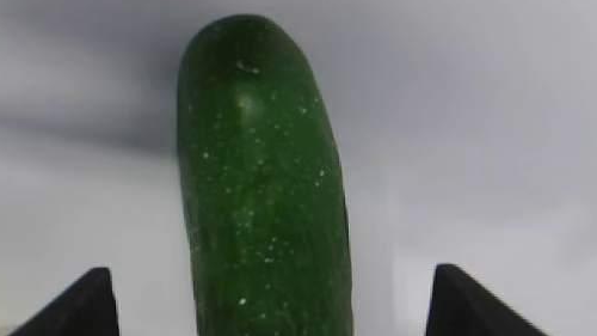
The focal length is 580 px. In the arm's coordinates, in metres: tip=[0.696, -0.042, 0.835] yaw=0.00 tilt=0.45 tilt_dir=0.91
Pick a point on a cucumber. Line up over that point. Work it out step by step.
Cucumber: at (259, 168)
Spot straight below the gripper: (259, 294)
Gap right in the image ~ 0.002 m
Gap up in the image ~ 0.027 m
Image right, in the arm's axes = (cos(yaw), sin(yaw)) = (cos(0.00), sin(0.00)) = (1.000, 0.000)
Image up, in the arm's axes = (-sin(yaw), cos(yaw)) = (0.000, 1.000)
Move = gap right * image right + gap up * image up = 0.002 * (1.000, 0.000) + 0.027 * (0.000, 1.000) = (0.002, 0.027) m
Target = tip + move = (0.696, -0.042) + (0.002, 0.027) = (0.698, -0.015) m
Distance to move = sqrt(0.002**2 + 0.027**2) = 0.027 m
Already lined up (within 0.02 m)? 0.027 >= 0.02, so no
